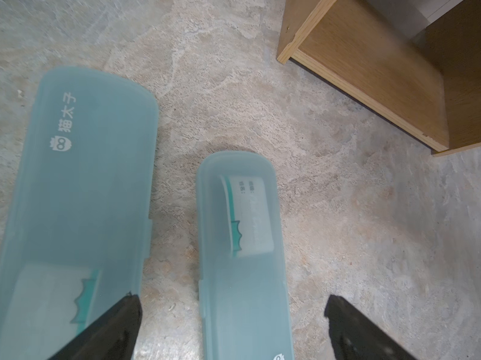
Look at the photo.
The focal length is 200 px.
[request] Is the separation between the teal case seen at (241, 248) and the tool tip below 10 cm?
[reply] yes
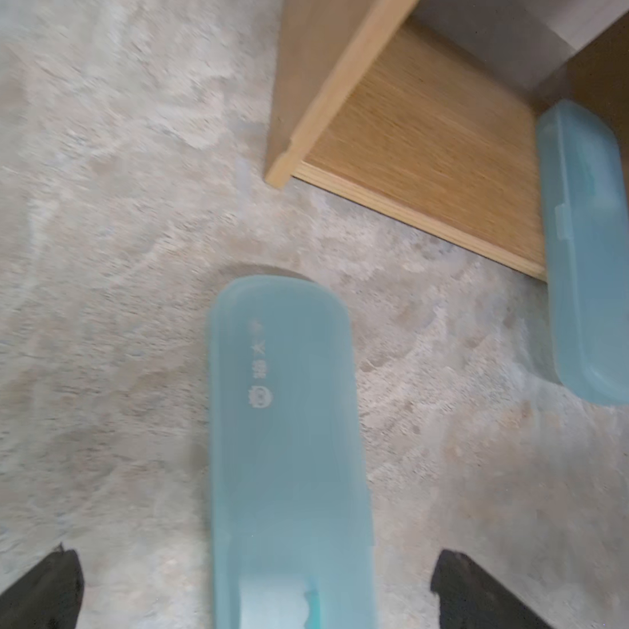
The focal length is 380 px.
[request] Is the separation between the translucent teal-blue pencil case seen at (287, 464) and the tool tip below 4 cm?
[reply] no
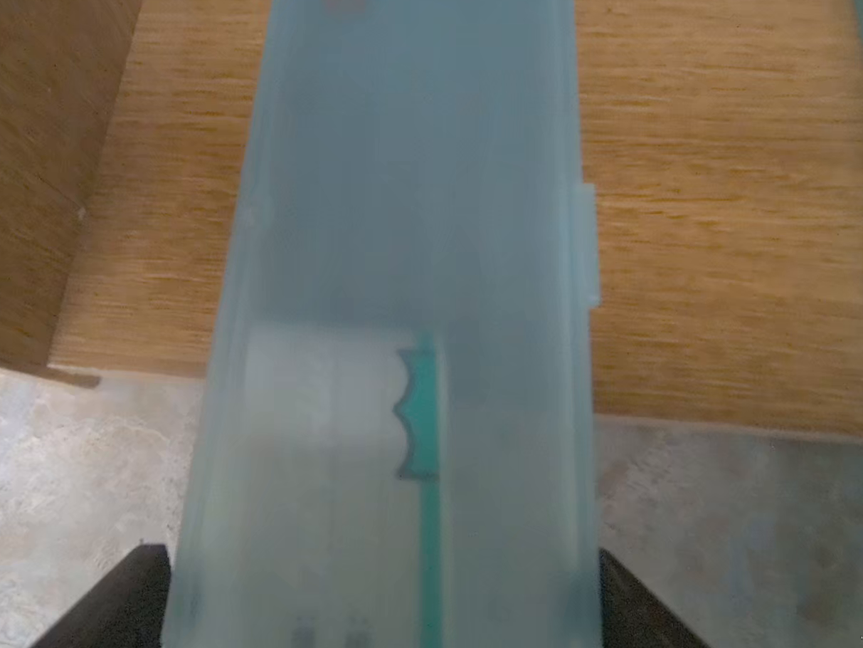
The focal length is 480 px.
[request] Is the separation between the translucent round-ended teal case seen at (414, 139) and the tool tip below 3.4 cm?
[reply] no
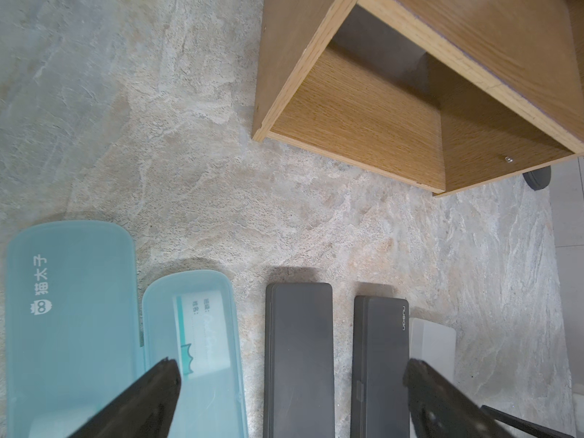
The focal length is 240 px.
[request] Is the separation between the logo-printed translucent teal-blue round-ended case seen at (71, 322) and the tool tip below 40 cm?
[reply] yes
